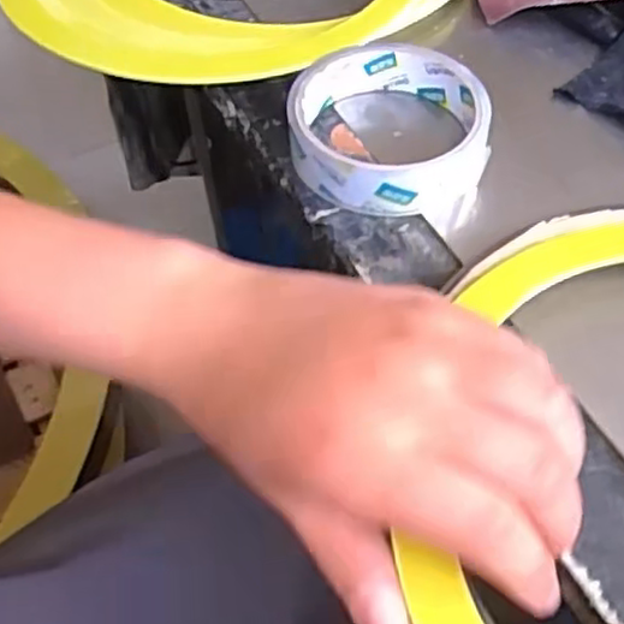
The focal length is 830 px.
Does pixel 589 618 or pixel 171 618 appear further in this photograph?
pixel 171 618

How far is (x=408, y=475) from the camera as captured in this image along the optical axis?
0.221m

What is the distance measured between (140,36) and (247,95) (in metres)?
0.059

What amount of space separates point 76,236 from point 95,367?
0.163 feet

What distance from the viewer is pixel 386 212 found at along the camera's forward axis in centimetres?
35.0

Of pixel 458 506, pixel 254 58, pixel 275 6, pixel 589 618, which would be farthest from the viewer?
pixel 275 6

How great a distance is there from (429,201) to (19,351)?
16.8cm

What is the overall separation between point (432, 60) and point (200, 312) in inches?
7.24

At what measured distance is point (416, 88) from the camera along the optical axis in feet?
1.291

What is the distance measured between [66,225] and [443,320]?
144 mm

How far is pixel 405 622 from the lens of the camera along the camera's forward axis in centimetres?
23.4

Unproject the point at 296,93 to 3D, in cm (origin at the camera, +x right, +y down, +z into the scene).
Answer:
(-0.6, -9.8, 36.1)

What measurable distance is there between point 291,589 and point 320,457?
300 mm

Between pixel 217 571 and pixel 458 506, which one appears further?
pixel 217 571

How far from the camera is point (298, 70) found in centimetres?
37.6

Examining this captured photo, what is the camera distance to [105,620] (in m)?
0.480

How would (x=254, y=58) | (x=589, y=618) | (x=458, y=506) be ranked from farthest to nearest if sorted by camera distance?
1. (x=254, y=58)
2. (x=589, y=618)
3. (x=458, y=506)

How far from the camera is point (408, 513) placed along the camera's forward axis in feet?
0.728

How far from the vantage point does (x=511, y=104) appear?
1.321 ft

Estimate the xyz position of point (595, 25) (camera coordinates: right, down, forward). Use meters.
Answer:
(0.151, -0.152, 0.413)

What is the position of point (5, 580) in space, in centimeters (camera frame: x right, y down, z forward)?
(-15.2, 13.2, 45.8)

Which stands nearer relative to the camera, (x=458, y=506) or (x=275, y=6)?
(x=458, y=506)

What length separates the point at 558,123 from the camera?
39.2cm
